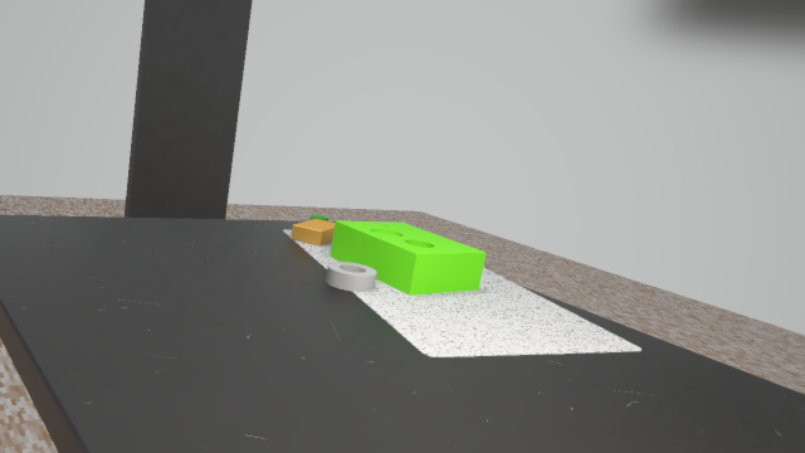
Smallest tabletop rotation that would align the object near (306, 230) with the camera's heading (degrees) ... 14 deg
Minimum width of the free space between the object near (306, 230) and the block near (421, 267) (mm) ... 55 millimetres
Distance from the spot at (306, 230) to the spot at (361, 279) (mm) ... 230 millimetres
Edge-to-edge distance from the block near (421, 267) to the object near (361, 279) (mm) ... 20 millimetres
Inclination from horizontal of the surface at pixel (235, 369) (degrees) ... 0 deg
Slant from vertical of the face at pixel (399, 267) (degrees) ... 0 deg
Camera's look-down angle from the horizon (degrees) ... 10 deg
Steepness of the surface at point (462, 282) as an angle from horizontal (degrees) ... 90 deg
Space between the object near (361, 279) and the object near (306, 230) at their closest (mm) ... 156 millimetres
